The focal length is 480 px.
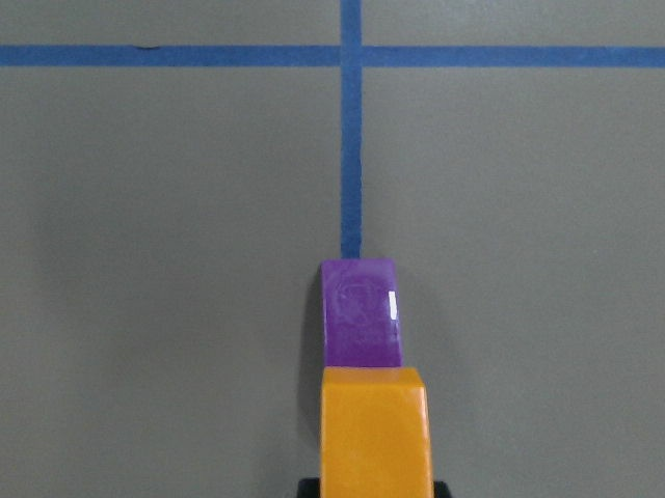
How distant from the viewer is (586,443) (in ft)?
0.738

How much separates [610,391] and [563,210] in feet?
0.290

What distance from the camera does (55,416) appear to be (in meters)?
0.223

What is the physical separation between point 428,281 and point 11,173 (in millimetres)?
202

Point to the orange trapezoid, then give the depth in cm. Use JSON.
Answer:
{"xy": [375, 432], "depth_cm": 14.2}

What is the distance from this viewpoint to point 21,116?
0.737 feet

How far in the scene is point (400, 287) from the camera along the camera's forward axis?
225mm

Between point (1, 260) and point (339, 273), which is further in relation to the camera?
point (1, 260)

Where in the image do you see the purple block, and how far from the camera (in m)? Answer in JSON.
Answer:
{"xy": [360, 310], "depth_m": 0.195}

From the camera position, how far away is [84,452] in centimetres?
22.3

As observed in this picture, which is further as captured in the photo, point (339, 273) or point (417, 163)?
point (417, 163)

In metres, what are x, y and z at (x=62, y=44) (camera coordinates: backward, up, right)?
(-0.225, 0.096, -0.127)

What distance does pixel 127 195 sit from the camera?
225 millimetres

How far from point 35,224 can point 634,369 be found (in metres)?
0.289

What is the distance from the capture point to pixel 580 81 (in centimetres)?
22.8

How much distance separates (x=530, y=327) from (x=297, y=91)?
0.156 metres

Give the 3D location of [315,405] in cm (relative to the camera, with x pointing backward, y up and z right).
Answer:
(-22.4, -7.4, -0.9)

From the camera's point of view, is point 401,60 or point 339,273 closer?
point 339,273

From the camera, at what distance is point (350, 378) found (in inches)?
5.98
